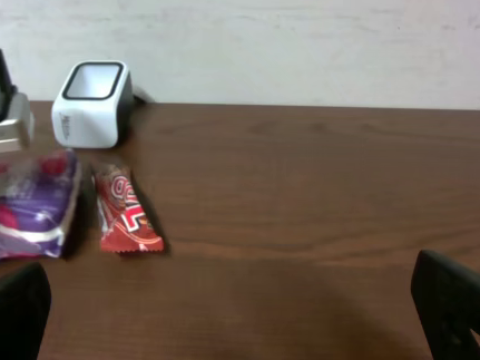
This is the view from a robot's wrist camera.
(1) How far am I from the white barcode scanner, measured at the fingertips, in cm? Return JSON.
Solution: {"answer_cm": 41.6}
